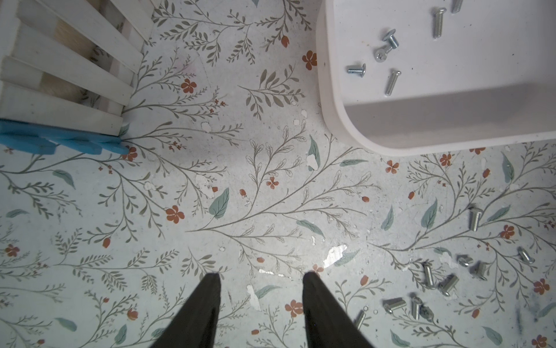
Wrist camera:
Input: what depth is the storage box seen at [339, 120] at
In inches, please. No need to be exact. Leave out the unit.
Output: 6
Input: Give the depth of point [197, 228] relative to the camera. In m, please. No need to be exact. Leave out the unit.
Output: 0.21
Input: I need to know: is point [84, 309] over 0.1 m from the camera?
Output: yes
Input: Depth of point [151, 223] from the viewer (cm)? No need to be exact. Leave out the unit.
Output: 21
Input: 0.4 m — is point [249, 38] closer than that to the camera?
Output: yes
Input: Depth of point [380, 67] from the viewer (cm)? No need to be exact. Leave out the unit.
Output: 20
